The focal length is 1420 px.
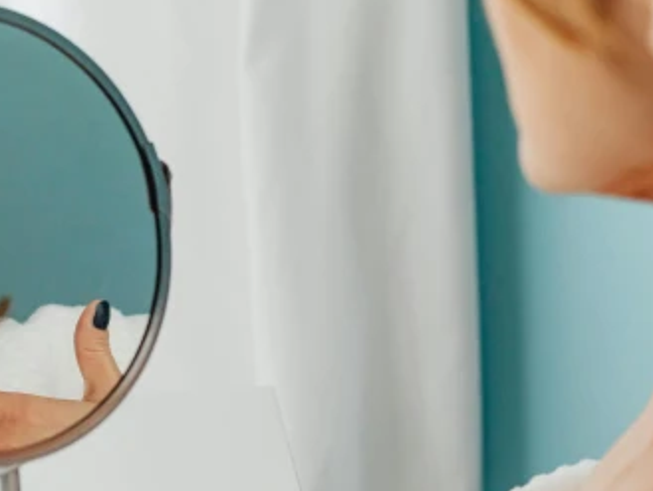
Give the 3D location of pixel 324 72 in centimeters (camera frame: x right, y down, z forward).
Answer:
(0, -12, 101)

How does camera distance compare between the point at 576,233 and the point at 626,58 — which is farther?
the point at 576,233

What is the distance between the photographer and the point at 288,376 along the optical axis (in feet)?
3.49

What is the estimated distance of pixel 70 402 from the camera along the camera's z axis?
595mm

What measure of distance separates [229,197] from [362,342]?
149 millimetres

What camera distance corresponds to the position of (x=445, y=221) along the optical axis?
1.03m

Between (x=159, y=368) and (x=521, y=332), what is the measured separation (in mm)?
281

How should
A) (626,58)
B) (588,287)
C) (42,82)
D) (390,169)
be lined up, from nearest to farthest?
(626,58) < (42,82) < (588,287) < (390,169)

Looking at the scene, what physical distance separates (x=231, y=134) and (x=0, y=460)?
0.53 metres

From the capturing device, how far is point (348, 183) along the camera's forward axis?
3.40 feet

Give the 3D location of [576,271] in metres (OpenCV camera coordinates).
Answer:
(0.16, 0.02, 0.89)

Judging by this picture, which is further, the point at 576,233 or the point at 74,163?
the point at 576,233

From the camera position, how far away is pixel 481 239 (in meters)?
1.11

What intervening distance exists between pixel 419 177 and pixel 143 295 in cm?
45

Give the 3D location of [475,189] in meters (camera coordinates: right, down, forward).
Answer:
(0.12, -0.04, 1.09)

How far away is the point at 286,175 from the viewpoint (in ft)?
3.34

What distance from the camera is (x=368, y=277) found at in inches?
41.8

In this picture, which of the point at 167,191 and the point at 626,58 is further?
the point at 167,191

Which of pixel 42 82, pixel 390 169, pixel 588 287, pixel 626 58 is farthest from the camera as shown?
pixel 390 169

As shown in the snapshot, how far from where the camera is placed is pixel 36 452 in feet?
1.90

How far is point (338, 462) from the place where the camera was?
1.10m

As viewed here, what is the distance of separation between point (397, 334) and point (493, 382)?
10cm

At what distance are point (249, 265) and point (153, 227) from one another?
1.55ft
